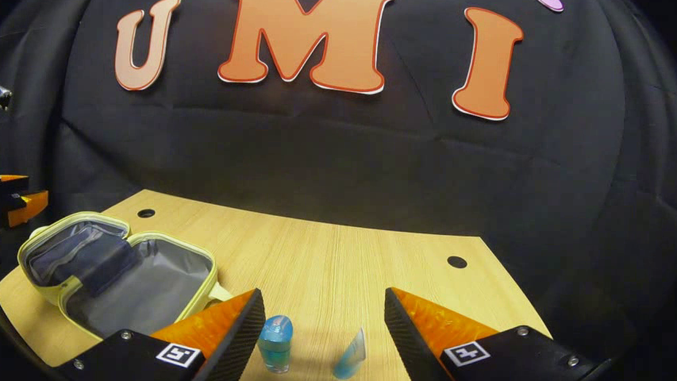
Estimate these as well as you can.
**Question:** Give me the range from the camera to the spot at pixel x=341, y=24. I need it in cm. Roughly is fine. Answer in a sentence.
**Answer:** The camera is separated from the spot at pixel x=341, y=24 by 41cm.

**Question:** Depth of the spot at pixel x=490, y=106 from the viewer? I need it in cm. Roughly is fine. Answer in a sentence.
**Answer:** The camera sees the spot at pixel x=490, y=106 at a depth of 47cm.

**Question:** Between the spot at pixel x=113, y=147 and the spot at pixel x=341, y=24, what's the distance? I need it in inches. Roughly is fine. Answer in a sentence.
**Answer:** The vector from the spot at pixel x=113, y=147 to the spot at pixel x=341, y=24 has a length of 32in.

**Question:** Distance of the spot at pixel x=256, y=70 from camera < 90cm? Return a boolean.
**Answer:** true

